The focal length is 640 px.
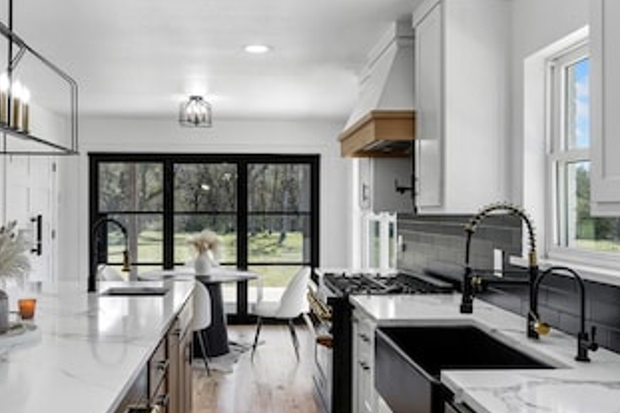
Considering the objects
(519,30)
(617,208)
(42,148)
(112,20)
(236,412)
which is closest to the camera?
(617,208)

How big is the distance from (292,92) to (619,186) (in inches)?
175

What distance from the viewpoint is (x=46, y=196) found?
22.1ft

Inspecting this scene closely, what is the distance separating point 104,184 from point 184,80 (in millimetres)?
2670

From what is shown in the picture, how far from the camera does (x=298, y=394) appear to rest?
4671 mm

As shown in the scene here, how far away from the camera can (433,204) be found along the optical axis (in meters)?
3.19

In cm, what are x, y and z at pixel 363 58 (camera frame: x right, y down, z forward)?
(37, -104, 452)

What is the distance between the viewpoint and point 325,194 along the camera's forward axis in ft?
24.9

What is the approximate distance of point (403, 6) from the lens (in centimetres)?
339

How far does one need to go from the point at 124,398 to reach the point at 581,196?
1.99m

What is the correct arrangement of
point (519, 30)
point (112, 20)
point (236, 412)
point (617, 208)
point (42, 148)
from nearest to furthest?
point (617, 208) < point (519, 30) < point (112, 20) < point (236, 412) < point (42, 148)

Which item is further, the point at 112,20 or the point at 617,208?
the point at 112,20

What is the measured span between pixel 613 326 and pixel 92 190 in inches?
251

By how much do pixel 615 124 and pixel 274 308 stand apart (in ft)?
14.7

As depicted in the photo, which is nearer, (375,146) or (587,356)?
(587,356)

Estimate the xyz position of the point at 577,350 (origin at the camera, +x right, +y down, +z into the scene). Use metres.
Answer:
(0.82, 0.44, 2.00)

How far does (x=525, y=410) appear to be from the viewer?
4.74 ft

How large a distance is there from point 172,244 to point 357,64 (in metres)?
3.67

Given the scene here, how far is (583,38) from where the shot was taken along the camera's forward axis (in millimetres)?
2490

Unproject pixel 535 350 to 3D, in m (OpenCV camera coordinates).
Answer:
(0.71, 0.46, 2.05)

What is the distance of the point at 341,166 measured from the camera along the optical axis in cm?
759

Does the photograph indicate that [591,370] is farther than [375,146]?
No

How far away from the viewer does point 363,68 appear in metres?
4.74
